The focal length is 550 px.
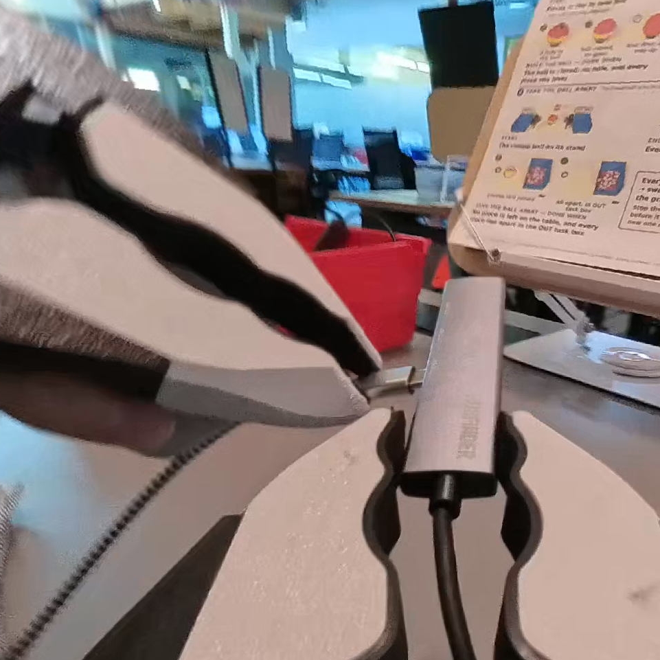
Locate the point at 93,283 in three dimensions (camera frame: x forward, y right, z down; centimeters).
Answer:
(13.1, -4.6, -0.7)

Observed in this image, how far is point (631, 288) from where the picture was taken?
1.249 ft

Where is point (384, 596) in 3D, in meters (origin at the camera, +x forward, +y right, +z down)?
(0.073, 0.008, 0.038)

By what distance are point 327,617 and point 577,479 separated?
0.172 ft

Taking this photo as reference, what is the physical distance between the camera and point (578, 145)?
0.47 m

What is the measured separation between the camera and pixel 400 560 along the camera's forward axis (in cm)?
25.3

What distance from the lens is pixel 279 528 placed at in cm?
9.0

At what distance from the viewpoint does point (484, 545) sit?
0.26 meters

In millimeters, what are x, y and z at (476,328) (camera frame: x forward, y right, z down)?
(167, 46, 0)

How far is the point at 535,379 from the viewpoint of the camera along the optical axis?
0.49 meters

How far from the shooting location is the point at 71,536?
0.955 feet

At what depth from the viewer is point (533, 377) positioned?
494mm

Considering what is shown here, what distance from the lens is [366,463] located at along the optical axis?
0.346 feet
